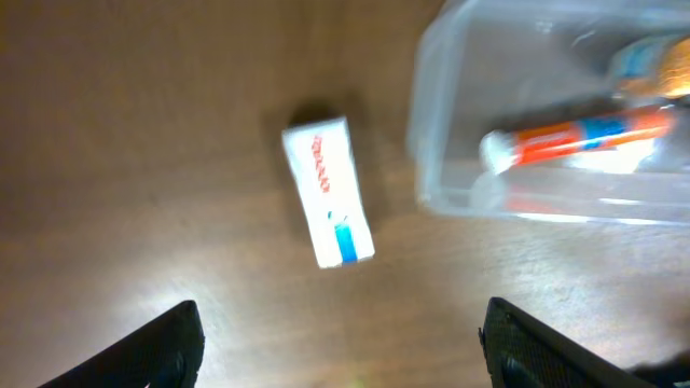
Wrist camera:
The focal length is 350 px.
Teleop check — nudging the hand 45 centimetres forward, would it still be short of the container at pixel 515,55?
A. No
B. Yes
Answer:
A
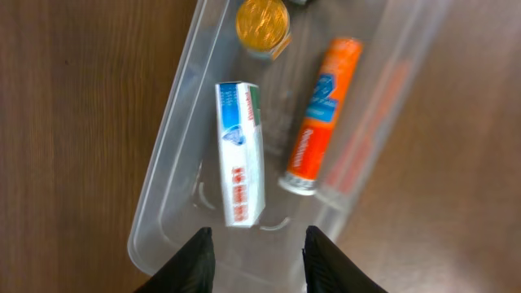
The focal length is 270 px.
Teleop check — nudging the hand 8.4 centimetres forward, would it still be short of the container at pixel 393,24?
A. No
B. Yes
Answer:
B
